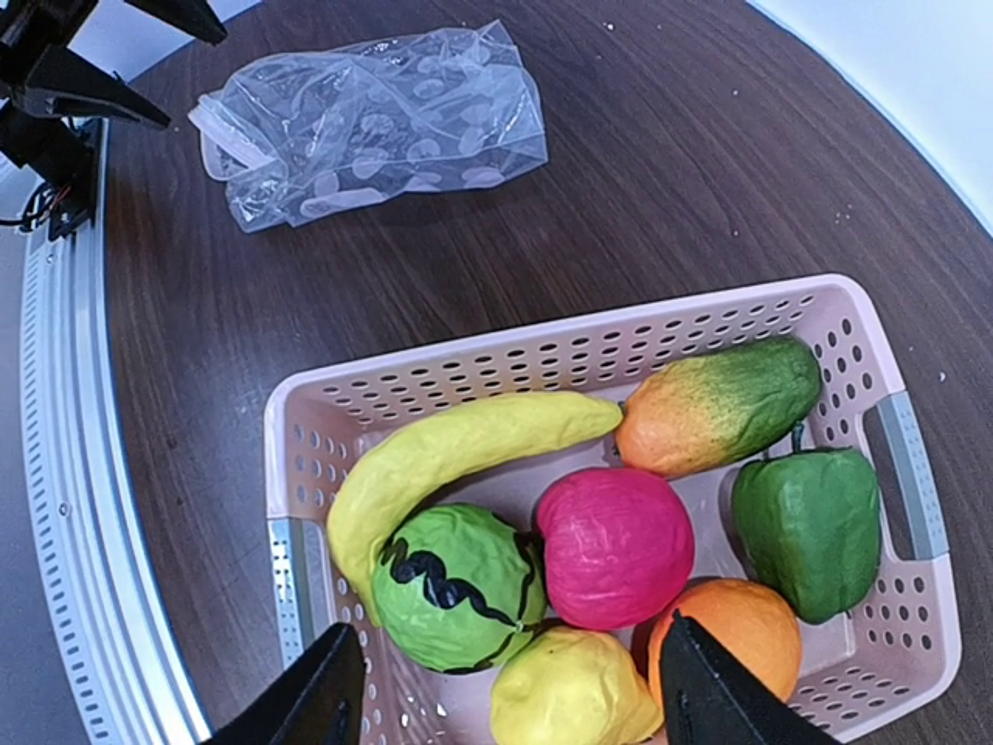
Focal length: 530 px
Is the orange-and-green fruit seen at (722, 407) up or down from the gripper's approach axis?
Down.
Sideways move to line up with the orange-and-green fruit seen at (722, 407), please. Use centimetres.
9.9 centimetres right.
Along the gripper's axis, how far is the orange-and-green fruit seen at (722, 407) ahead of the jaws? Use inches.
5.6 inches.
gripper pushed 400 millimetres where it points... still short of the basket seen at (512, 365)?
No.
